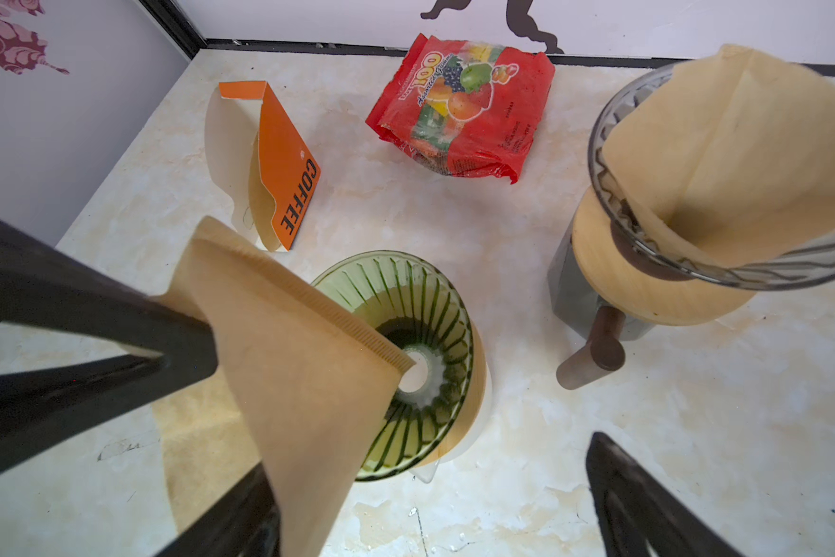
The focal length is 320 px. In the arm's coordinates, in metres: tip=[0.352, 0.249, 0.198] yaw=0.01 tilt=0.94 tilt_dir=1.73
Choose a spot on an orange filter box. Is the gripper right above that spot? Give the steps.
Orange filter box: at (264, 167)
Where the gripper would land: (484, 442)
Gap right in the picture ≈ -0.188 m
Gap up in the picture ≈ 0.221 m
Picture right, in the arm's axes = (cos(yaw), sin(yaw)) = (cos(0.01), sin(0.01)) = (1.000, 0.010)
Picture up, in the arm's axes = (-sin(yaw), cos(yaw)) = (-0.010, 1.000)
Move = gap right × picture right + gap up × picture up = -0.188 × (1.000, 0.010) + 0.221 × (-0.010, 1.000) = (-0.190, 0.219) m
Target = tip + move = (0.352, 0.249) + (-0.190, 0.219) = (0.162, 0.468) m
Distance to move = √((-0.190)² + 0.219²) = 0.290 m
Lined up (within 0.02 m)? 0.290 ≥ 0.02, so no
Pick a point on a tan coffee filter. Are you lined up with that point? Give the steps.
Tan coffee filter: at (747, 159)
Where the gripper would land: (484, 442)
Gap right in the picture ≈ 0.146 m
Gap up in the picture ≈ 0.117 m
Picture right, in the arm's axes = (cos(yaw), sin(yaw)) = (cos(0.01), sin(0.01)) = (1.000, 0.010)
Picture up, in the arm's axes = (-sin(yaw), cos(yaw)) = (-0.010, 1.000)
Move = gap right × picture right + gap up × picture up = 0.146 × (1.000, 0.010) + 0.117 × (-0.010, 1.000) = (0.145, 0.118) m
Target = tip + move = (0.352, 0.249) + (0.145, 0.118) = (0.497, 0.367) m
Distance to move = √(0.145² + 0.118²) = 0.187 m
Lined up (within 0.02 m)? 0.187 ≥ 0.02, so no
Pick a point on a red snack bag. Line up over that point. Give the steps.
Red snack bag: at (460, 105)
Where the gripper would land: (484, 442)
Gap right in the picture ≈ -0.002 m
Gap up in the picture ≈ 0.296 m
Picture right, in the arm's axes = (cos(yaw), sin(yaw)) = (cos(0.01), sin(0.01)) = (1.000, 0.010)
Picture up, in the arm's axes = (-sin(yaw), cos(yaw)) = (-0.010, 1.000)
Move = gap right × picture right + gap up × picture up = -0.002 × (1.000, 0.010) + 0.296 × (-0.010, 1.000) = (-0.005, 0.296) m
Target = tip + move = (0.352, 0.249) + (-0.005, 0.296) = (0.347, 0.545) m
Distance to move = √((-0.005)² + 0.296²) = 0.296 m
Lined up already (within 0.02 m)? 0.296 ≥ 0.02, so no
